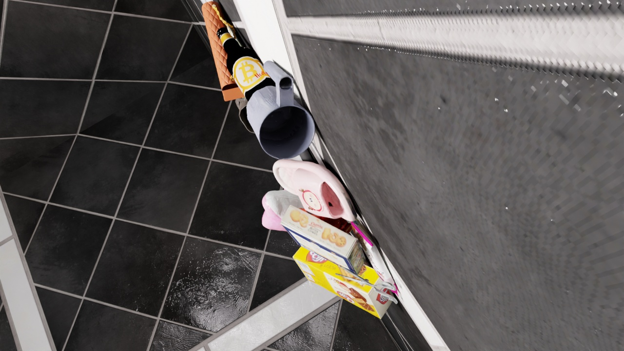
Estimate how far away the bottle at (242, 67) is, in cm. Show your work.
Endpoints: (221, 27), (258, 90)
Real span ≈ 13.5 cm
Span in the image = √((258 - 221)² + (90 - 27)²) = 73 px
Focal length ≈ 450 px
Distance from the camera = focal length × real span / span in the image = 450 × 13.5 / 73 = 83.2 cm
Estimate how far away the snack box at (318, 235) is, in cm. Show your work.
Endpoints: (281, 219), (366, 262)
Real span ≈ 17.9 cm
Span in the image = √((366 - 281)² + (262 - 219)²) = 95 px
Distance from the camera = focal length × real span / span in the image = 450 × 17.9 / 95 = 84.8 cm
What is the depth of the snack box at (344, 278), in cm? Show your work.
Endpoints: (297, 250), (396, 303)
Real span ≈ 26.1 cm
Span in the image = √((396 - 297)² + (303 - 250)²) = 112 px
Distance from the camera = focal length × real span / span in the image = 450 × 26.1 / 112 = 104.9 cm
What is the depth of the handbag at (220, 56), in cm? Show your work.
Endpoints: (212, 1), (237, 99)
Real span ≈ 20.9 cm
Span in the image = √((237 - 212)² + (99 - 1)²) = 101 px
Distance from the camera = focal length × real span / span in the image = 450 × 20.9 / 101 = 93.1 cm
